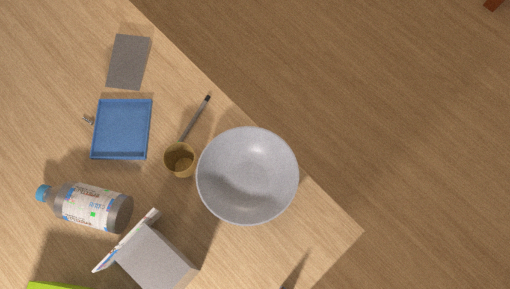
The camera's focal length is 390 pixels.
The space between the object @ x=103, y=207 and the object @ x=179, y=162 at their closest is 3.1 in.
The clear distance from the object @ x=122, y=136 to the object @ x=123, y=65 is 0.9 in.
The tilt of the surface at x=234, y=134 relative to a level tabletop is 63°.
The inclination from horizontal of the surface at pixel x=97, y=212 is 19°.
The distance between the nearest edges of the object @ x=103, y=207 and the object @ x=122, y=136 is 2.2 in.
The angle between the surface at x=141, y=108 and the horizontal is 0°.
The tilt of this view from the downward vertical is 20°.
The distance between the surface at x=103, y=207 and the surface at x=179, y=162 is 6.3 in.
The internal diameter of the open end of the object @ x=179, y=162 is 2.1 in.
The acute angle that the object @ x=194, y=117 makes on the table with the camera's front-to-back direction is 29°.
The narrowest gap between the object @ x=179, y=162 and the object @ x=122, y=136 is 2.1 in.
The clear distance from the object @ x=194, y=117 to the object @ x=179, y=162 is 0.5 in.
